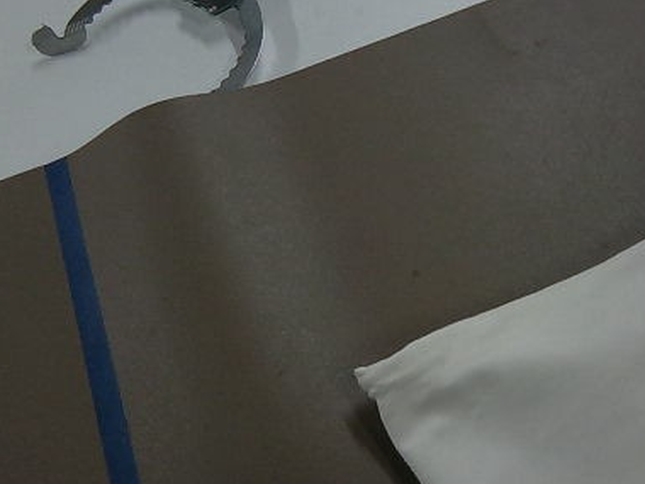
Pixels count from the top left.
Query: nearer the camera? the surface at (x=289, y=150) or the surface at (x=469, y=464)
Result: the surface at (x=469, y=464)
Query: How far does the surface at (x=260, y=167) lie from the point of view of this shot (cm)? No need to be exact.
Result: 33 cm
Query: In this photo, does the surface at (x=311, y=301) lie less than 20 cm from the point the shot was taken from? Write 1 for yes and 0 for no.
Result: 0
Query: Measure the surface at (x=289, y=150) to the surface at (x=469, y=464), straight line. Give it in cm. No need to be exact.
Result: 15 cm
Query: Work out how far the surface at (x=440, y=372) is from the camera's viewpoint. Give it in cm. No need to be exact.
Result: 27 cm
